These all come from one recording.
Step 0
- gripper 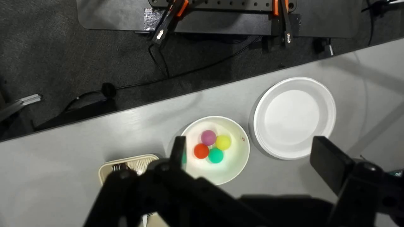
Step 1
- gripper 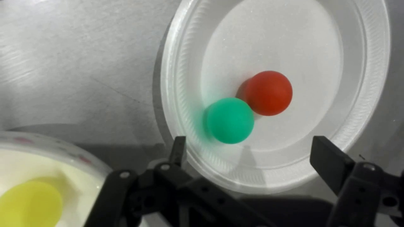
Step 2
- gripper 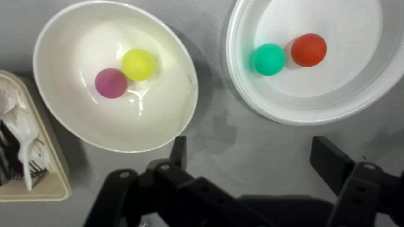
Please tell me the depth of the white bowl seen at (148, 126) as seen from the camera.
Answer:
32.1 cm
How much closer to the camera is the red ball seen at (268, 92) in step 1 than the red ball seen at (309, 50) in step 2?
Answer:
7.5 cm
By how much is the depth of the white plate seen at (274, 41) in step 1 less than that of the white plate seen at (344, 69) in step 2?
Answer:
9.5 cm
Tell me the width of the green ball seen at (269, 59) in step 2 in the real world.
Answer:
4.5 cm
